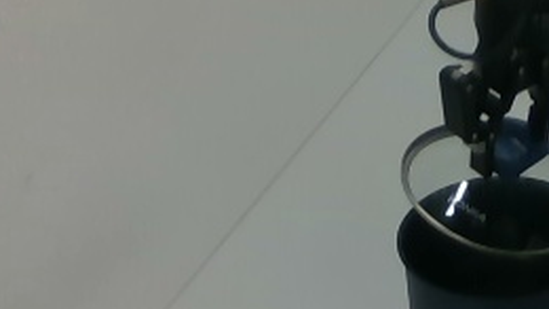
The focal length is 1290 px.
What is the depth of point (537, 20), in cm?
92.6
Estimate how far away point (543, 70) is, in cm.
98.6
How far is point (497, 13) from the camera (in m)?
0.930
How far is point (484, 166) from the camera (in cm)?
101.7
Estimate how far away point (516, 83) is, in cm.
97.2
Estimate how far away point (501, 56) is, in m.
0.956
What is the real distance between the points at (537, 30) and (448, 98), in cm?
8.6
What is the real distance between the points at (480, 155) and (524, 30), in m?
0.119
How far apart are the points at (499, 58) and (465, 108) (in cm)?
4.5
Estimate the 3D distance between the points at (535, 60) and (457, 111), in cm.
7.4
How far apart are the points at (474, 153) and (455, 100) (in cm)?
6.0
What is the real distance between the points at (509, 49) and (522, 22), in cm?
3.6
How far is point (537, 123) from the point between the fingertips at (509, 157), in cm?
3.5
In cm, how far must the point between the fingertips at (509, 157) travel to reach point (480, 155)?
4.5
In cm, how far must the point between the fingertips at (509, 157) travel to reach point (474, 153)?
4.6
